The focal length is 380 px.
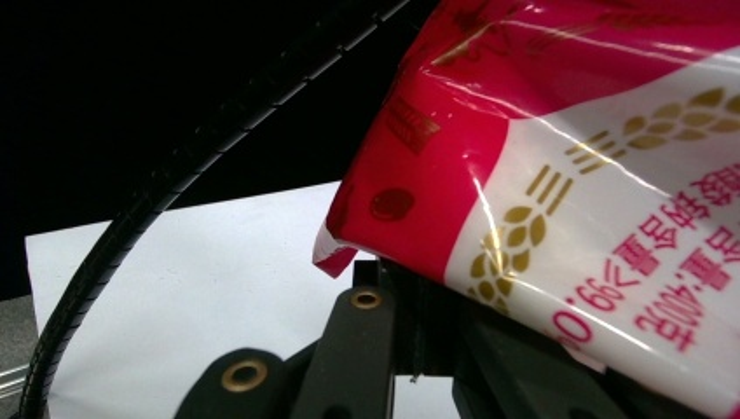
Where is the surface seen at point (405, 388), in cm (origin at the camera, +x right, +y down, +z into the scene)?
(2.2, 11.1, 23.4)

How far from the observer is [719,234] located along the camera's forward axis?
55 mm

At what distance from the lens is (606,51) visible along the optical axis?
5.6cm

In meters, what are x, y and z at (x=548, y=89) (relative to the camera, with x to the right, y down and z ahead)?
(0.029, -0.019, 0.061)

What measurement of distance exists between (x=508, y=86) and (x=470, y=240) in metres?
0.03

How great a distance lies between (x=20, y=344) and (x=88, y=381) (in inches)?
45.22

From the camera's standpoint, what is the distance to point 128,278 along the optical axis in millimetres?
299

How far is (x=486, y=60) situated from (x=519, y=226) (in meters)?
0.03

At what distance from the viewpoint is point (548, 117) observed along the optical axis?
0.06 metres

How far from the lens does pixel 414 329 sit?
81 millimetres

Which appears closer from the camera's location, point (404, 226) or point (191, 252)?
point (404, 226)

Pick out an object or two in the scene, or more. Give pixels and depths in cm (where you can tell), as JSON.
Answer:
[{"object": "packet", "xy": [566, 175], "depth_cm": 6.0}, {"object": "black ribbed cable", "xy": [175, 184]}]

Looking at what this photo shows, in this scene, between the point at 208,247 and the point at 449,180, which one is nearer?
the point at 449,180

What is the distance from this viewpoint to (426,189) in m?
0.06

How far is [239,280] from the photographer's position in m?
0.31

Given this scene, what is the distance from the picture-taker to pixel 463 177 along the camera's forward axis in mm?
62

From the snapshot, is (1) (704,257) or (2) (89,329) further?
(2) (89,329)

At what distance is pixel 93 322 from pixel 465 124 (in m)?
0.30
